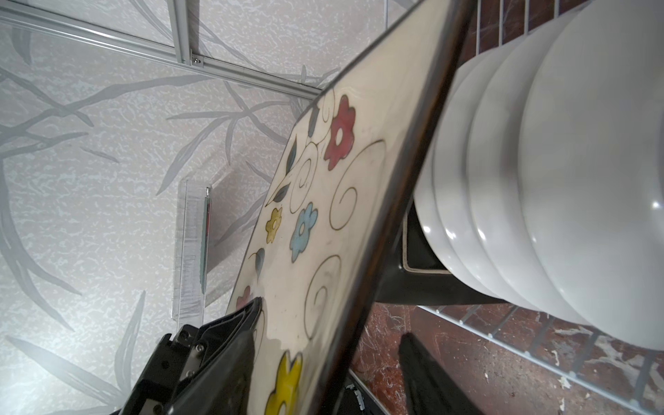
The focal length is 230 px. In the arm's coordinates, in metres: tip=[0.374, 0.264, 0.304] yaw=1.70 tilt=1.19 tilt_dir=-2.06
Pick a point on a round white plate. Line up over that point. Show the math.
Round white plate: at (591, 150)
Going straight down, the gripper lands at: (517, 296)
Error right in the picture ≈ 0.049 m
Error up in the picture ≈ 0.078 m
Picture right, in the arm's axes = (cos(yaw), sin(yaw)) = (cos(1.70), sin(1.70)) = (-0.129, 0.992)
Picture up, in the arm's axes = (-sin(yaw), cos(yaw)) = (-0.992, -0.129)
Move = error right · picture right + error up · picture up = 0.049 · (-0.129, 0.992) + 0.078 · (-0.992, -0.129) = (-0.084, 0.039) m
Target = tip + move = (0.374, 0.264) + (-0.084, 0.039) = (0.290, 0.303) m
Length of the move = √((-0.084)² + 0.039²) = 0.093 m
Already lined up (within 0.02 m)? 0.093 ≥ 0.02, so no
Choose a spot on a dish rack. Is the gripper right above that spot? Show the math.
Dish rack: at (577, 355)
Going straight down, the gripper lands at: (517, 296)
Error right in the picture ≈ -0.019 m (as if seen from straight overhead; perspective puts the point's pixel right of the landing spot)
Error up in the picture ≈ -0.073 m
Picture right, in the arm's axes = (cos(yaw), sin(yaw)) = (cos(1.70), sin(1.70)) = (-0.129, 0.992)
Picture up, in the arm's axes = (-sin(yaw), cos(yaw)) = (-0.992, -0.129)
Move = error right · picture right + error up · picture up = -0.019 · (-0.129, 0.992) + (-0.073) · (-0.992, -0.129) = (0.075, -0.009) m
Target = tip + move = (0.374, 0.264) + (0.075, -0.009) = (0.449, 0.255) m
Length of the move = √(0.075² + (-0.009)²) = 0.076 m
Lined up (within 0.02 m)? 0.076 ≥ 0.02, so no
